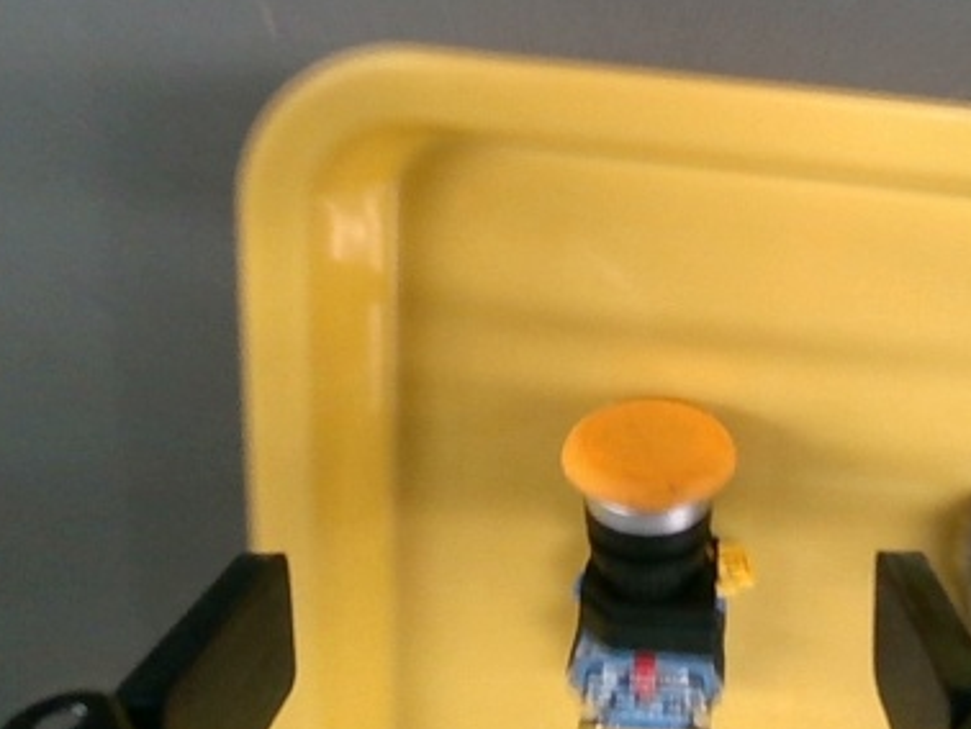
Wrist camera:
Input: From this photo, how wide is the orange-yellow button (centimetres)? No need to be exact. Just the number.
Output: 4
